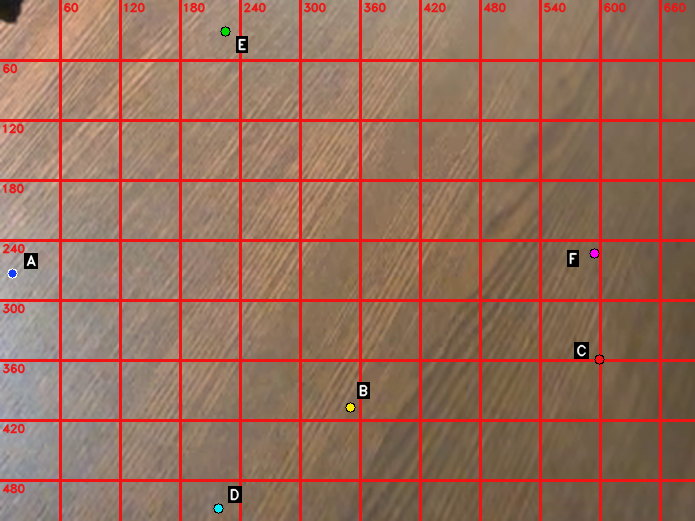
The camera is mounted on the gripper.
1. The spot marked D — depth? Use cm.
30.0
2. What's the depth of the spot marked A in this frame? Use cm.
31.9
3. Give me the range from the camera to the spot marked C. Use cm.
33.4
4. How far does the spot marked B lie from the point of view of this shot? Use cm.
31.7
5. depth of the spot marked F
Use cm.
34.9
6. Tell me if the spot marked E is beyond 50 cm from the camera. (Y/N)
N
